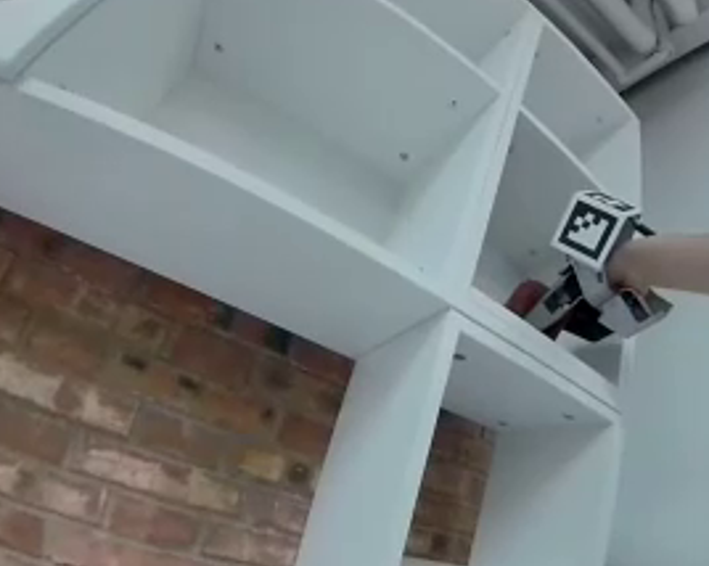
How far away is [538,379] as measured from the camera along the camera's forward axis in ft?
1.245

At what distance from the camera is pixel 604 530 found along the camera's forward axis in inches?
13.40

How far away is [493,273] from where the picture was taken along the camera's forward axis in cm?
72.1

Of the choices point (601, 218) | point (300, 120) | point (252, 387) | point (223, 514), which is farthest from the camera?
point (300, 120)

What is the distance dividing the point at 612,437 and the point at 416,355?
0.906 feet

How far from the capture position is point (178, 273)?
0.499m

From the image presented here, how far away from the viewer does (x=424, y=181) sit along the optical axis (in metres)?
0.611

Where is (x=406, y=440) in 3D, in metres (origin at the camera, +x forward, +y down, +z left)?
(0.314, 0.129, -0.040)

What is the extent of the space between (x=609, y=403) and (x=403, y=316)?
278mm

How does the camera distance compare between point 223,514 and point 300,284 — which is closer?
point 300,284

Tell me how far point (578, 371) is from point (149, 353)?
545 millimetres

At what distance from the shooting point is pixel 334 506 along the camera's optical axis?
384 mm

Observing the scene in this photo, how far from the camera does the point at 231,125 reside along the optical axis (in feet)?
2.058

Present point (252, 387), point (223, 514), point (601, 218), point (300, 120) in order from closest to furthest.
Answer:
1. point (601, 218)
2. point (223, 514)
3. point (252, 387)
4. point (300, 120)

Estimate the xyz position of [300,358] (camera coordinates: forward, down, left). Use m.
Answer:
(0.607, 0.109, 0.083)

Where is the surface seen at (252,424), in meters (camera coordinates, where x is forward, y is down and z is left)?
(0.545, 0.189, 0.149)

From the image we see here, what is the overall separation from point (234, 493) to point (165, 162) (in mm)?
411

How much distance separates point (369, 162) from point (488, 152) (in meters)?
0.274

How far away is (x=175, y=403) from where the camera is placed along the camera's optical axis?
521 millimetres

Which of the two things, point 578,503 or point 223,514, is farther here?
point 223,514

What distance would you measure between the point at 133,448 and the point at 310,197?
424 millimetres

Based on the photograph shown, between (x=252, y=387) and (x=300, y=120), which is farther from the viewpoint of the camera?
(x=300, y=120)

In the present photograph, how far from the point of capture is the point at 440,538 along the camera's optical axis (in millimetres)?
571
